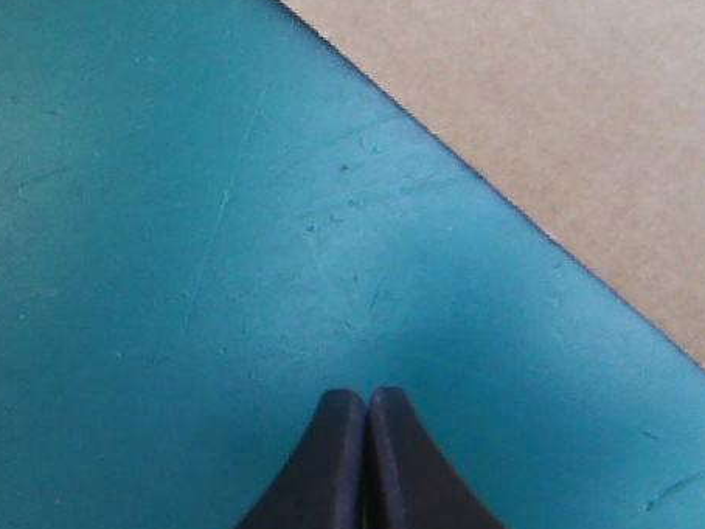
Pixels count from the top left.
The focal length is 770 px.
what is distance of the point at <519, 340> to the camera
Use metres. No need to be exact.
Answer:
About 0.16 metres
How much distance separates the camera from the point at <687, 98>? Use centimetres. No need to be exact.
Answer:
About 15 centimetres
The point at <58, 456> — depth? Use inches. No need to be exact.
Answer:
About 7 inches
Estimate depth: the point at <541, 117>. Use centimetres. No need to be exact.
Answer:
About 16 centimetres
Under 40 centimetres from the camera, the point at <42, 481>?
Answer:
Yes
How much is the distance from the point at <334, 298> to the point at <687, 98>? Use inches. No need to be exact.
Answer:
About 3 inches
